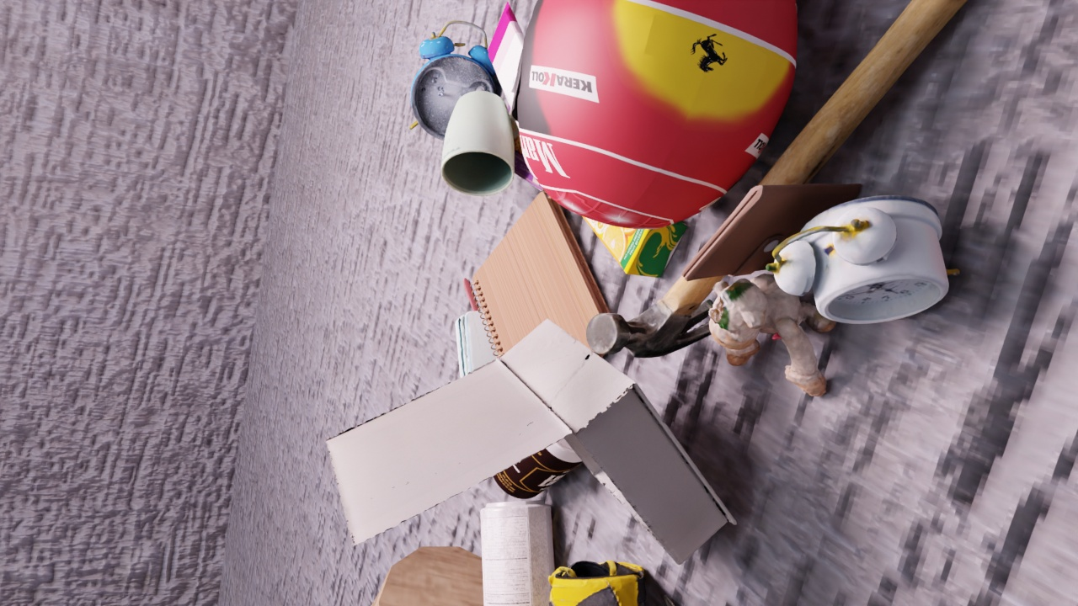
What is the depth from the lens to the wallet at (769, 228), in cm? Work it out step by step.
Edges: (683, 276), (861, 186)
True size across the view ≈ 13.7 cm
Size in the image = √((861 - 683)² + (276 - 186)²) = 199 px
Focal length ≈ 770 px
Depth = focal length × true size / size in the image = 770 × 13.7 / 199 = 53.0 cm
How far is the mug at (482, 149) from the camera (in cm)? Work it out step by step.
Edges: (478, 90), (478, 195)
True size across the view ≈ 12.6 cm
Size in the image = 195 - 90 = 105 px
Depth = focal length × true size / size in the image = 770 × 12.6 / 105 = 92.4 cm
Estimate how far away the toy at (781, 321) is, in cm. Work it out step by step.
Edges: (716, 283), (832, 329)
True size across the view ≈ 8.8 cm
Size in the image = √((832 - 716)² + (329 - 283)²) = 125 px
Depth = focal length × true size / size in the image = 770 × 8.8 / 125 = 54.2 cm
